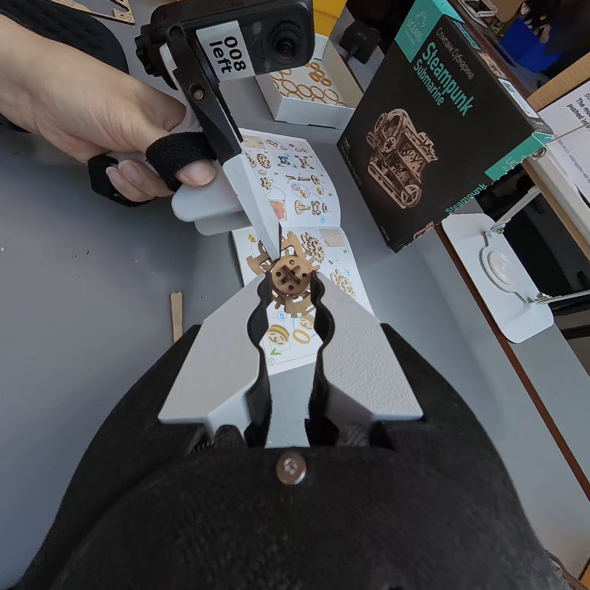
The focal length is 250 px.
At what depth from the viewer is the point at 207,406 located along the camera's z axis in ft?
0.21

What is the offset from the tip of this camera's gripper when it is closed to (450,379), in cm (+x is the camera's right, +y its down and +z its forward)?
(18.4, 11.2, 13.8)

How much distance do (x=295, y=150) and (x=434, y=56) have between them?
0.555 feet

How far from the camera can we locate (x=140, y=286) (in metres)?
0.20

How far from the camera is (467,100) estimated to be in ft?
0.74

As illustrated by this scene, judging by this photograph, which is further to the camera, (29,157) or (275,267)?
(29,157)

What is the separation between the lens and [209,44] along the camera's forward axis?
0.17m

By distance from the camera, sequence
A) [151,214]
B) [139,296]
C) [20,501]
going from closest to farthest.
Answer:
1. [20,501]
2. [139,296]
3. [151,214]

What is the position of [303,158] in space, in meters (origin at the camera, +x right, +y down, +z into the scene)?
(0.011, -0.182, 0.330)

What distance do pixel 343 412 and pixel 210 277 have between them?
192 millimetres

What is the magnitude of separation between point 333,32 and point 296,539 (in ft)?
2.62

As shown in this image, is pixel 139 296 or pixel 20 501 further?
pixel 139 296

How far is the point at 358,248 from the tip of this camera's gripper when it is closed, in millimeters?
191

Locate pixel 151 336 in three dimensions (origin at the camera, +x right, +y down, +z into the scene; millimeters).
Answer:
(-113, 33, 194)

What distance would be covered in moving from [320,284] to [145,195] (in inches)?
6.36

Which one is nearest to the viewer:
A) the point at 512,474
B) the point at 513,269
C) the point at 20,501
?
the point at 20,501

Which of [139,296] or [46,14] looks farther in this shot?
[46,14]

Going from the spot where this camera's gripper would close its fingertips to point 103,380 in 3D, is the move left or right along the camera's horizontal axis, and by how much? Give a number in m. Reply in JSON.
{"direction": "left", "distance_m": 0.133}

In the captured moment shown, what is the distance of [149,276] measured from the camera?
0.691 feet

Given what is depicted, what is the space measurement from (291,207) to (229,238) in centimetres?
8.3

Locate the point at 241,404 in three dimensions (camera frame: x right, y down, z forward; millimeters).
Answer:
(-15, 30, 68)

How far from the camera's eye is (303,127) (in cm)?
37.2

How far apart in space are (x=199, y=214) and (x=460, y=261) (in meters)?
0.40

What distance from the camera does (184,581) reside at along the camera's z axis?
1.47 inches

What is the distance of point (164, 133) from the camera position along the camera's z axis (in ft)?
0.50

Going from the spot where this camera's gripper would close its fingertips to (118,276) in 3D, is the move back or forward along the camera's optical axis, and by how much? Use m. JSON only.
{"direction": "forward", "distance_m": 0.049}

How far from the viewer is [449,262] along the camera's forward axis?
379 mm
